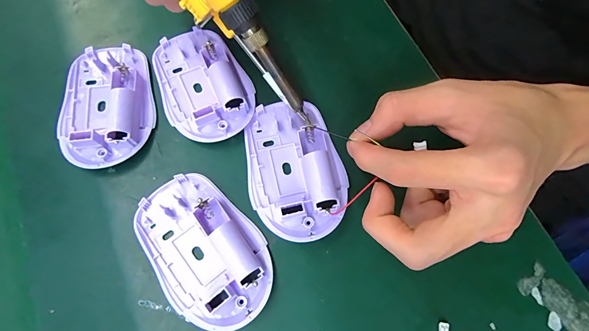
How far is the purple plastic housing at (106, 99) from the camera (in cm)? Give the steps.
Edge pixels: (106, 47), (106, 168)
Physical span ≈ 8.2 cm
Span in the image = 168 - 47 = 121 px
Focal length ≈ 310 px
Distance from the camera = focal length * physical span / span in the image = 310 * 8.2 / 121 = 21.0 cm
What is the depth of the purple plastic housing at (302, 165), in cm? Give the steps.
Edge pixels: (284, 102), (284, 239)
Physical span ≈ 8.8 cm
Span in the image = 239 - 102 = 137 px
Distance from the camera = focal length * physical span / span in the image = 310 * 8.8 / 137 = 19.9 cm
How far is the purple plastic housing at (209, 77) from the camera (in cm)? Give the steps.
Edge pixels: (192, 27), (230, 138)
Physical span ≈ 8.3 cm
Span in the image = sqrt((230 - 192)^2 + (138 - 27)^2) = 117 px
Distance from the camera = focal length * physical span / span in the image = 310 * 8.3 / 117 = 22.0 cm
